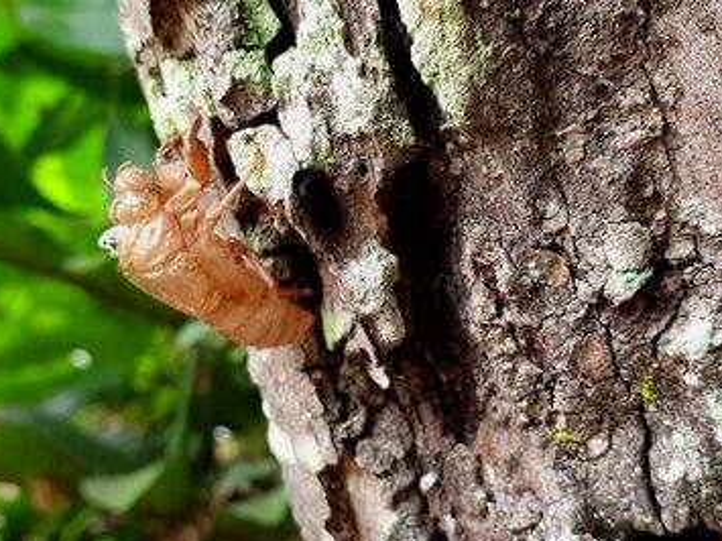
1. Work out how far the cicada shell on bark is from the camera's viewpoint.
8.4 inches
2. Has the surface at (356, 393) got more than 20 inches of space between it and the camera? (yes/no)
no
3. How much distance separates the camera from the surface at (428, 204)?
7.5 inches
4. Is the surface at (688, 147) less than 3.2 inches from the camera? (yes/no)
no
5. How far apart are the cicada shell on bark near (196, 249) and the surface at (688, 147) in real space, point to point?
2.5 inches
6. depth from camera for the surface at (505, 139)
7.2 inches
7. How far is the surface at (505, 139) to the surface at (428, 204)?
0.5 inches
